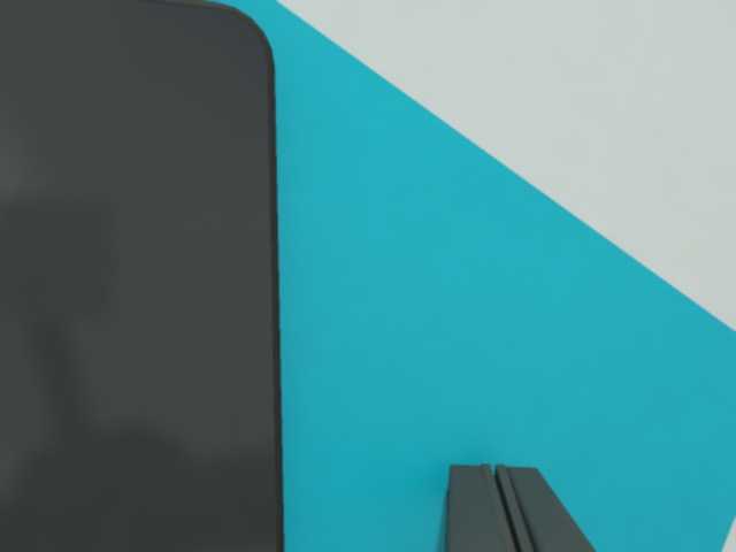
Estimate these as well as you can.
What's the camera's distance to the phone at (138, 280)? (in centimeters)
Roughly 12.3 centimetres from the viewpoint.
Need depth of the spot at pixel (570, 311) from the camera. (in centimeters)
I'd say 16.8 centimetres.
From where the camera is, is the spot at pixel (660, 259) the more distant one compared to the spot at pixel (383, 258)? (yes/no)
Yes.
